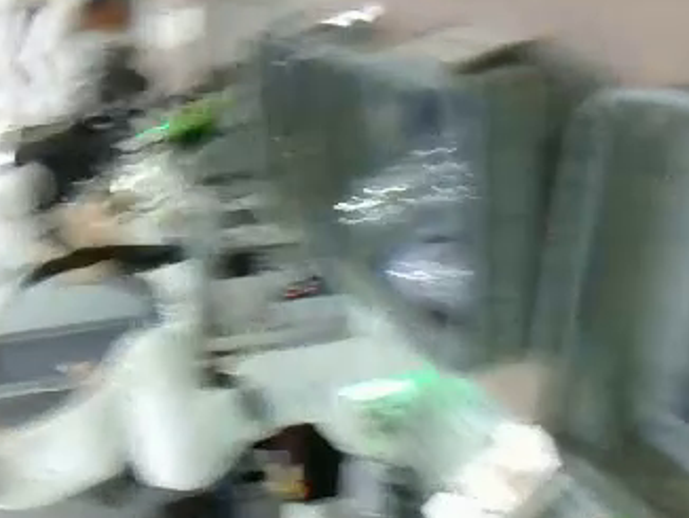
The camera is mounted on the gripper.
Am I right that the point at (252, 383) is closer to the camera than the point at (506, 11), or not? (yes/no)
no
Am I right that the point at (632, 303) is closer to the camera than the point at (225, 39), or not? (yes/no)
yes
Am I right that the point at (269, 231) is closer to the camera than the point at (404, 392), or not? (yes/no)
no
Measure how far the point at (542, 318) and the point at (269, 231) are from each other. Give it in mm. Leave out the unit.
2036
